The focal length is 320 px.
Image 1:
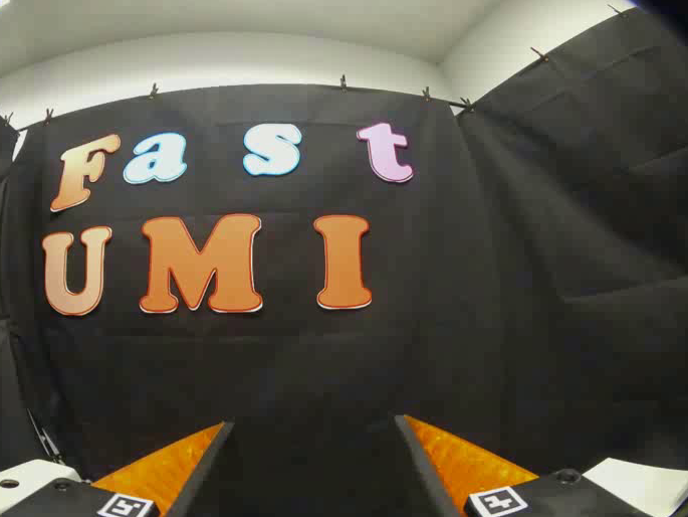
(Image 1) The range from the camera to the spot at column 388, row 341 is 0.982 metres.
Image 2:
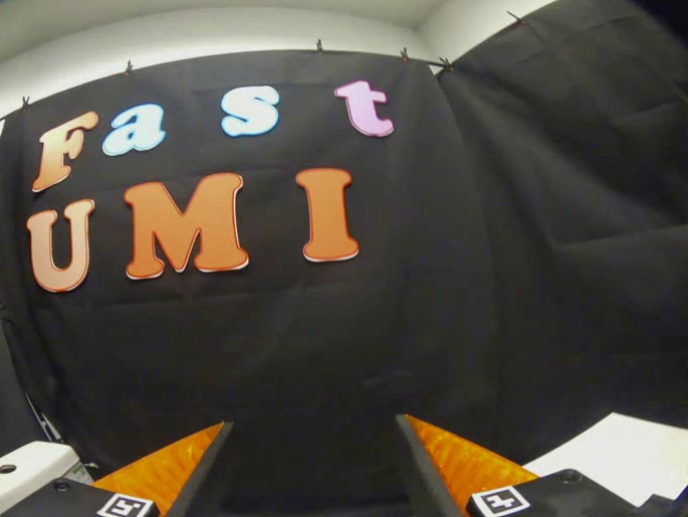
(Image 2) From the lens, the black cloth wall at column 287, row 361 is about 0.934 metres away.
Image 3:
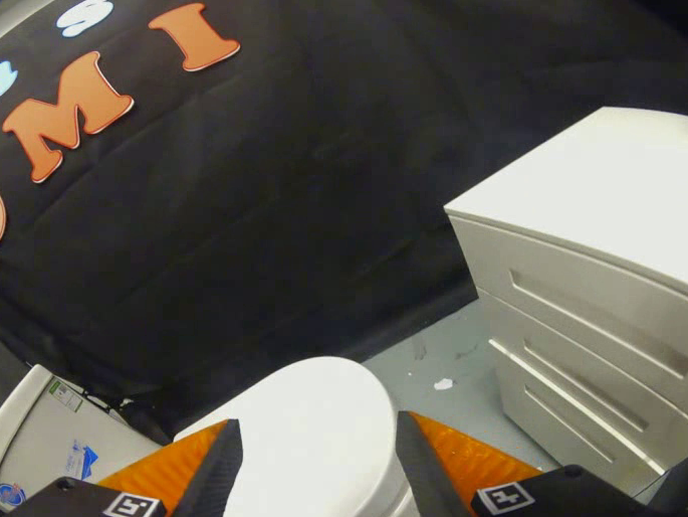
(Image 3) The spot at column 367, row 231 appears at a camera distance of 1.086 metres.
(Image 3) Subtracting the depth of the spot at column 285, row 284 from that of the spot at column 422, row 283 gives 0.227 metres.
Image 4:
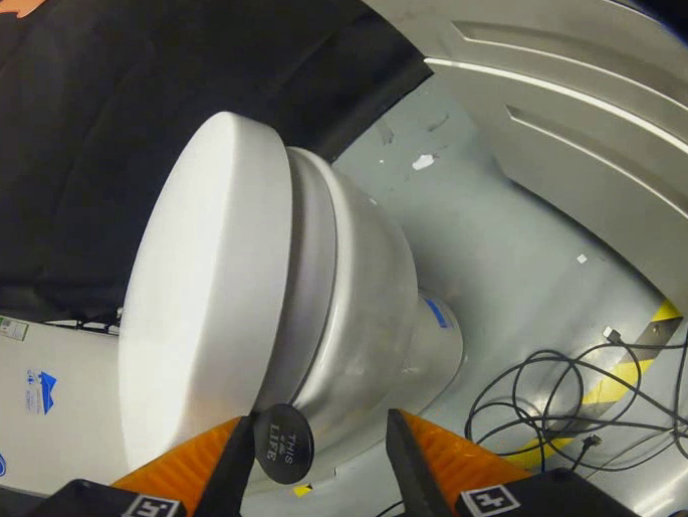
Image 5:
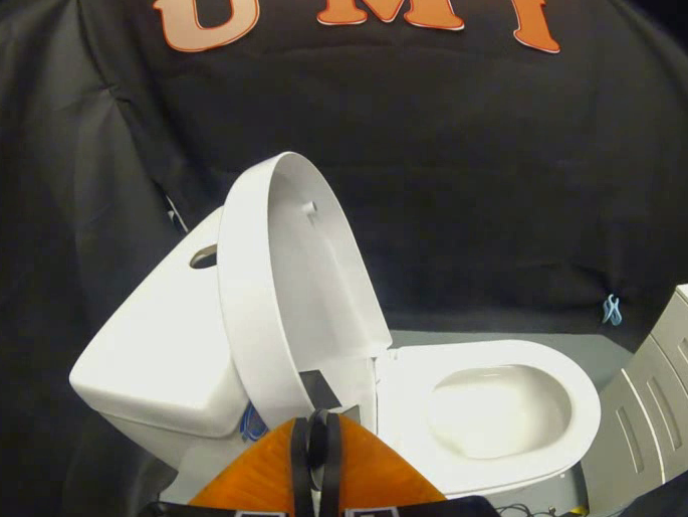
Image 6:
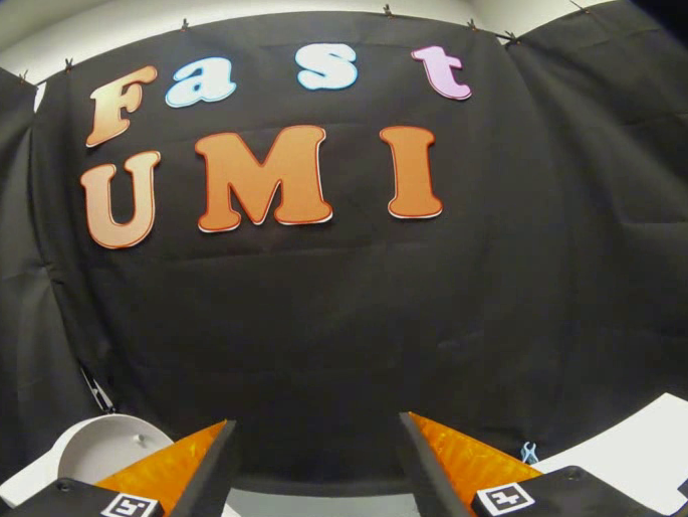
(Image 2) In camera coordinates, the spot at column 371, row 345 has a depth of 0.990 metres.
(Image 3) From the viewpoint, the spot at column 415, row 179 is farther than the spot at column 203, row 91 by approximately 0.315 metres.
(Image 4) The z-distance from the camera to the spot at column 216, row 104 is 0.833 metres.
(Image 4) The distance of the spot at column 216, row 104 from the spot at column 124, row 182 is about 0.407 metres.
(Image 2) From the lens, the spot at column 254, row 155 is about 0.972 metres away.
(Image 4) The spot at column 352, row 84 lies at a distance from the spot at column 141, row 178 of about 0.827 metres.
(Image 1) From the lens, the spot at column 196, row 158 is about 1.005 metres away.
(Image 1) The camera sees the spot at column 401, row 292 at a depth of 1.025 metres.
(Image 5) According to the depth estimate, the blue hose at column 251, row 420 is 0.193 metres from the camera.
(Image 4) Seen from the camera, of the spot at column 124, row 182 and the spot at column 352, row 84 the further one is the spot at column 352, row 84.
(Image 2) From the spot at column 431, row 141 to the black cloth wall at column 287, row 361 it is 1.016 metres.
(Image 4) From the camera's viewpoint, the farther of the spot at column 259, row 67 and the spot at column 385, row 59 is the spot at column 385, row 59.
